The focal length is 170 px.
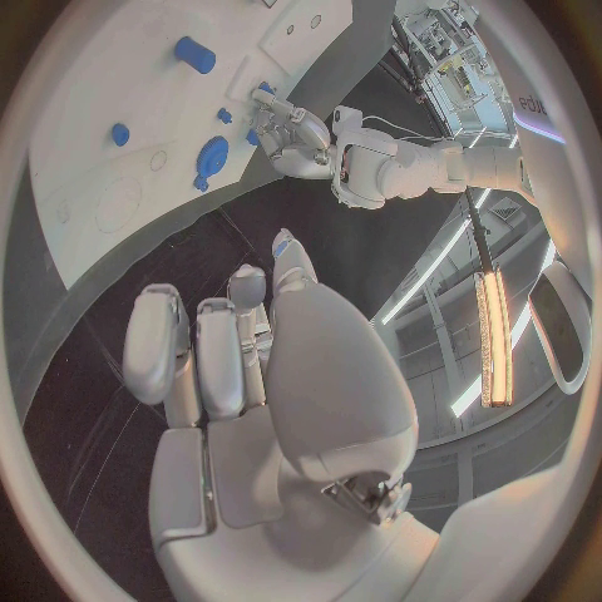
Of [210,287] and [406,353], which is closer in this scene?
[210,287]

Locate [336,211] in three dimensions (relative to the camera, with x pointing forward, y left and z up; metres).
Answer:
(0.999, -0.261, 0.454)

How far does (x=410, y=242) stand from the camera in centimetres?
110.7

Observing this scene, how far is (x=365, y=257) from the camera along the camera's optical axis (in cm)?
112.9

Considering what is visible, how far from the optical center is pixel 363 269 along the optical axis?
1156mm

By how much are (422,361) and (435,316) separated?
2.097ft

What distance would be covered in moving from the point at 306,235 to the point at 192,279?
2.263 ft

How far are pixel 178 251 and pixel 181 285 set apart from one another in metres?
0.12

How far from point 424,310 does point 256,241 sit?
2.76 metres

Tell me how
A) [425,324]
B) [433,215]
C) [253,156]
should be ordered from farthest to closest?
[425,324] > [433,215] > [253,156]

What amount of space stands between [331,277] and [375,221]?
0.45m

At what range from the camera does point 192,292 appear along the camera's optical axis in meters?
0.68

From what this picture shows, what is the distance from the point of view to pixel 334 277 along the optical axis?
115.1 centimetres

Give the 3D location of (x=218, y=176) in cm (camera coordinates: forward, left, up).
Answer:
(28.5, 15.5, 20.1)

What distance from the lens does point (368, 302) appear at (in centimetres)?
127.3

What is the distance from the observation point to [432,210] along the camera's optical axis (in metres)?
1.01

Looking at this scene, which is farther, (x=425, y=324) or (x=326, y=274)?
(x=425, y=324)

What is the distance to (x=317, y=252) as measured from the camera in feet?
3.52

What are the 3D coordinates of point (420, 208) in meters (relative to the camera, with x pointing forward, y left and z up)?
(1.010, -0.954, 0.561)

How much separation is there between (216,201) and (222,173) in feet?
0.26

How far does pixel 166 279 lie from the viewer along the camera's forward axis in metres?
0.61

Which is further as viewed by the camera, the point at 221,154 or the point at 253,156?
the point at 253,156

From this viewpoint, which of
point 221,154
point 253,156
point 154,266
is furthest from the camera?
point 154,266
